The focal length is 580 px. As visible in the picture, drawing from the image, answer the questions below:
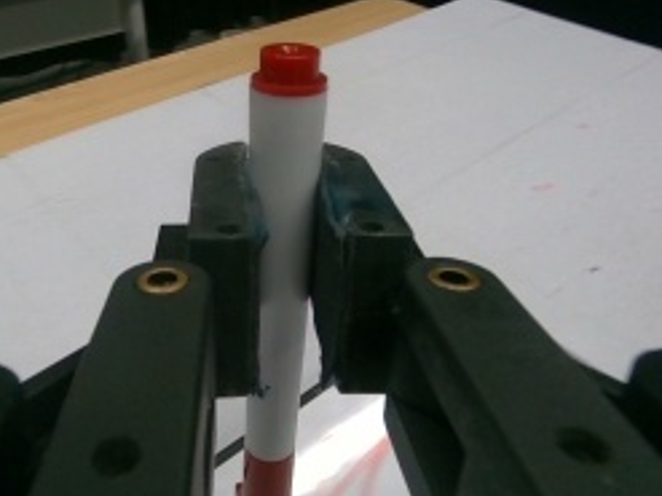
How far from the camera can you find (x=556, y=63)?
405 millimetres

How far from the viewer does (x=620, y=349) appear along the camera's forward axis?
0.213 m

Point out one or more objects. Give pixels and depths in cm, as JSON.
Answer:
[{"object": "red marker", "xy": [282, 258], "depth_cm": 10.3}]

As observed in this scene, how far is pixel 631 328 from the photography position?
0.727 ft

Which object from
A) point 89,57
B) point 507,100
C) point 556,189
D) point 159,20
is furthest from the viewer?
point 159,20

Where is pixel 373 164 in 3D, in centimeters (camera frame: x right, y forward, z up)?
(2.0, 29.0, 4.1)

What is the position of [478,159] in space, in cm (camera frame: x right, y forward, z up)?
(7.2, 30.2, 4.4)

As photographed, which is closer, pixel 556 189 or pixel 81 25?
pixel 556 189

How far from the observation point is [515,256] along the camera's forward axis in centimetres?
24.6

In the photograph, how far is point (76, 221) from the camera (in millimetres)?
236

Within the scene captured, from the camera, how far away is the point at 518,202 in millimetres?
276

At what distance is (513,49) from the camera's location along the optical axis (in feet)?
1.367

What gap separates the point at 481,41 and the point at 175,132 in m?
0.240

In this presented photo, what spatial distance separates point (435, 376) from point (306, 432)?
0.107 metres

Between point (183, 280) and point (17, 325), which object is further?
point (17, 325)

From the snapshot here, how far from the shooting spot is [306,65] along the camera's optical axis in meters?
0.093

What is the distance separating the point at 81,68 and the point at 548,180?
5.481ft

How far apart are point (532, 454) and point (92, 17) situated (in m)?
1.702
